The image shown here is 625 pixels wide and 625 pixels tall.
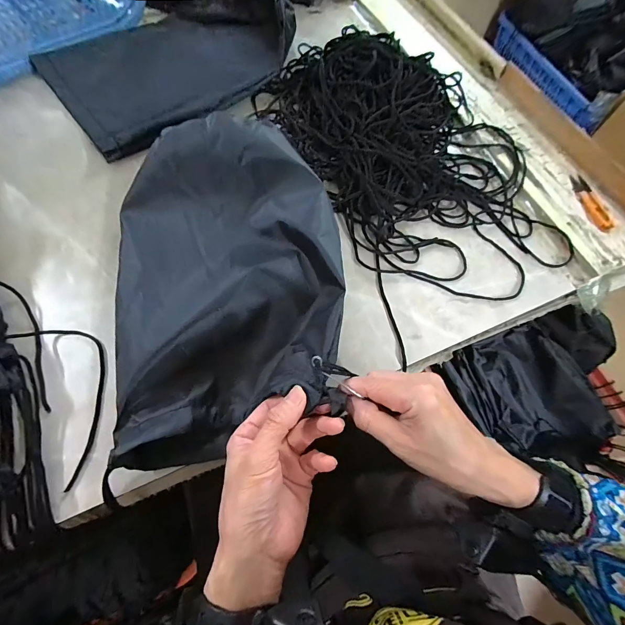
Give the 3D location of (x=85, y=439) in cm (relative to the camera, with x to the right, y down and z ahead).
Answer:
(-23.0, 12.9, 32.3)

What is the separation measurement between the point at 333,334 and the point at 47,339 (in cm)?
33.0

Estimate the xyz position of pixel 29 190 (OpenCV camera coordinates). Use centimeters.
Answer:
(-39.1, -16.9, 44.3)

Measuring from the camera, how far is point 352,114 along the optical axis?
45.3cm

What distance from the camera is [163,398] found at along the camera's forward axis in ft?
1.017

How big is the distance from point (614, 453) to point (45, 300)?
1.214m

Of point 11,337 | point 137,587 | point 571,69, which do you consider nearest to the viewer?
point 11,337

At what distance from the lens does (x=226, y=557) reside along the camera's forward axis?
207mm

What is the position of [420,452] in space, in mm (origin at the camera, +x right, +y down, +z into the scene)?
(78, 100, 225)

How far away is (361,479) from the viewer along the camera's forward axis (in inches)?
17.96

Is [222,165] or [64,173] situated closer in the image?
[222,165]

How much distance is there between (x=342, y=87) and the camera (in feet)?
1.525

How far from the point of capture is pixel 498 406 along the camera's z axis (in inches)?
31.18

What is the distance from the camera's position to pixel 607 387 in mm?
800

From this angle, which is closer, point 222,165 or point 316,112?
point 222,165

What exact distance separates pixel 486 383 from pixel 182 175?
780 mm

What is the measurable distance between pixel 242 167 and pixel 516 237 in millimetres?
374

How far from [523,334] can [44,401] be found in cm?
90.0

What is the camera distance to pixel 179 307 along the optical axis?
339mm

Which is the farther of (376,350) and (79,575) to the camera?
(79,575)

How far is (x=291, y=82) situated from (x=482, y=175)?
337 millimetres

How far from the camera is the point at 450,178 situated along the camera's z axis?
1.508 ft

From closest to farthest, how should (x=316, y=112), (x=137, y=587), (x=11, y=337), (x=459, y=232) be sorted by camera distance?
1. (x=11, y=337)
2. (x=459, y=232)
3. (x=316, y=112)
4. (x=137, y=587)
